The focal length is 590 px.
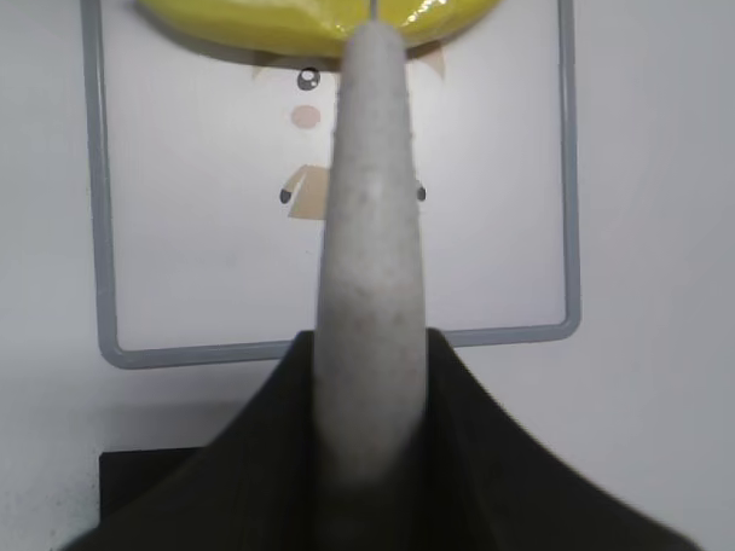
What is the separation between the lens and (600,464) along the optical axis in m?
0.294

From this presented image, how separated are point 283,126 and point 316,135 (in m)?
0.015

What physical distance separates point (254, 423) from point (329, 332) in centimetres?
1.8

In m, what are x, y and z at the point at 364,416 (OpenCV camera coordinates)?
(0.000, 0.022, 0.092)

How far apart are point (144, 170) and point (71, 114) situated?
0.039 m

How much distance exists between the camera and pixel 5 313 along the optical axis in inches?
10.17

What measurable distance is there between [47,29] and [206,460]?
0.247m

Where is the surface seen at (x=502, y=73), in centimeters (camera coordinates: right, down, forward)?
(6.3, -9.4, 27.3)

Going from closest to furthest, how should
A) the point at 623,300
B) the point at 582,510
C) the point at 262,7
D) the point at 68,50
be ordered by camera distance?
the point at 582,510, the point at 262,7, the point at 68,50, the point at 623,300

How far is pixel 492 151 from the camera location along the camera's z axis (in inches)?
10.80

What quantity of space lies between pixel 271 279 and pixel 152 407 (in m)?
0.077

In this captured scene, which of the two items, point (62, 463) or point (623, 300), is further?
point (623, 300)

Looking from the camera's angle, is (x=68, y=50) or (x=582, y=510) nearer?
(x=582, y=510)

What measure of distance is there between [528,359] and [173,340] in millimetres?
165

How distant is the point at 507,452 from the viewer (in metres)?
0.076

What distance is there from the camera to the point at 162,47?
25.5 centimetres

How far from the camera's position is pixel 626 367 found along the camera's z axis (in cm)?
29.3

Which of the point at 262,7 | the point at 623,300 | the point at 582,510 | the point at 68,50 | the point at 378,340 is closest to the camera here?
the point at 582,510

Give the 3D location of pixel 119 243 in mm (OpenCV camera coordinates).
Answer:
(-107, -14, 258)

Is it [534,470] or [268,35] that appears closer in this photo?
[534,470]

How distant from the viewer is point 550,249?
28.1cm

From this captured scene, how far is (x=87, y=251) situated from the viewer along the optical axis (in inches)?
10.27

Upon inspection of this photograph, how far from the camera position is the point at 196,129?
259 millimetres
